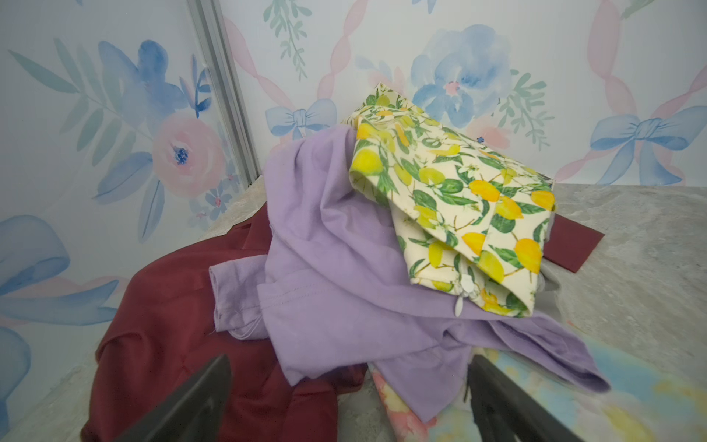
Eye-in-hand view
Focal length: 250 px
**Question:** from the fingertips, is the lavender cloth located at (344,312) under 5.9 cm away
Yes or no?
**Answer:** No

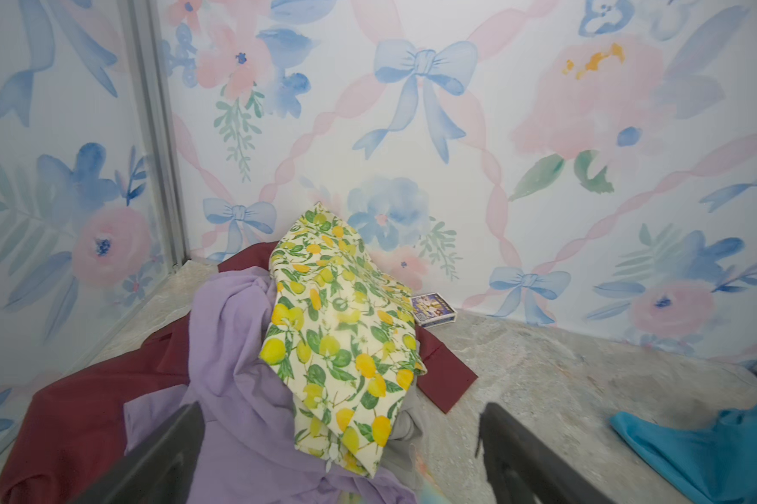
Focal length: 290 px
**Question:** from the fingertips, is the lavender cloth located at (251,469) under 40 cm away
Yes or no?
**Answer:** Yes

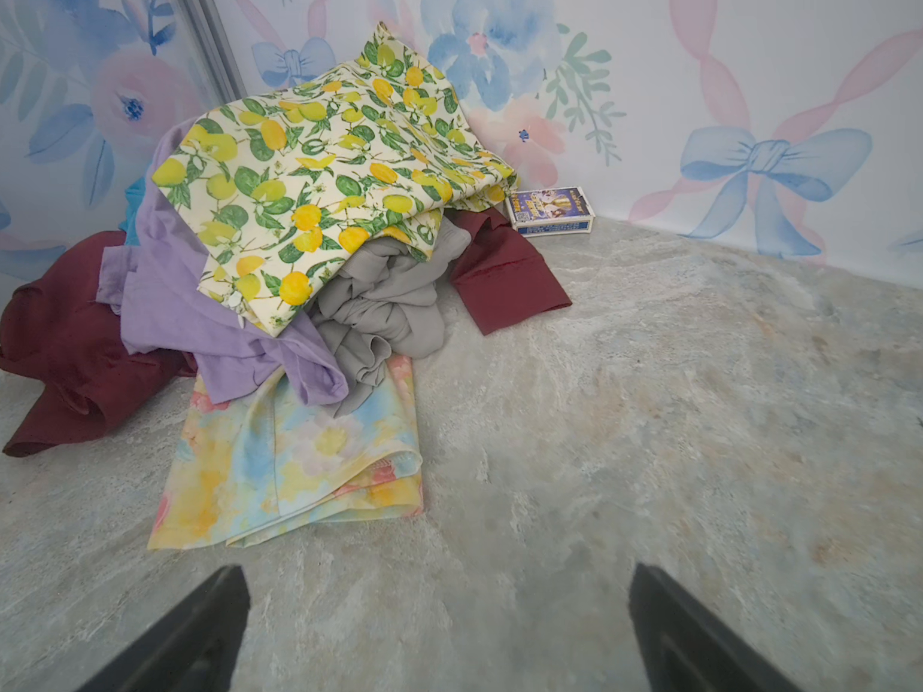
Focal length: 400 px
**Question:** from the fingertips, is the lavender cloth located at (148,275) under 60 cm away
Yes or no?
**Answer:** Yes

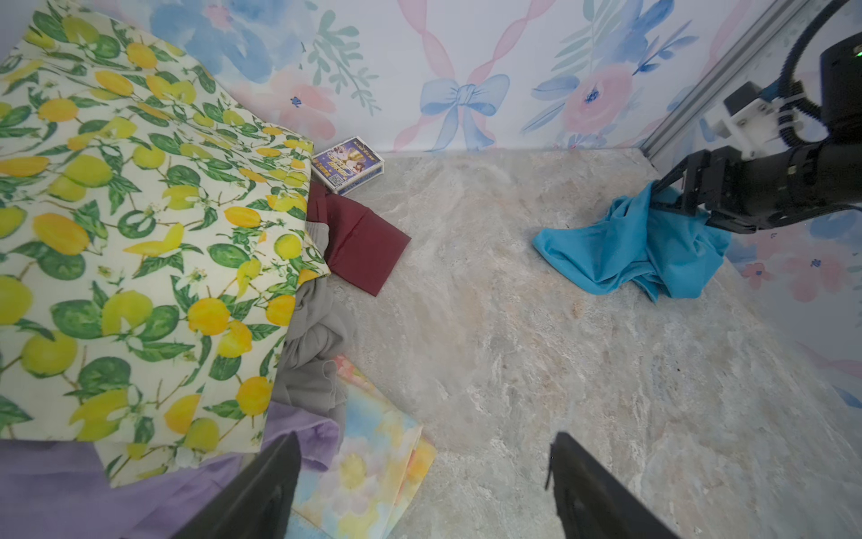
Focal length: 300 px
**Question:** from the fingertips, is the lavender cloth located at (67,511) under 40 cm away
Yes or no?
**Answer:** Yes

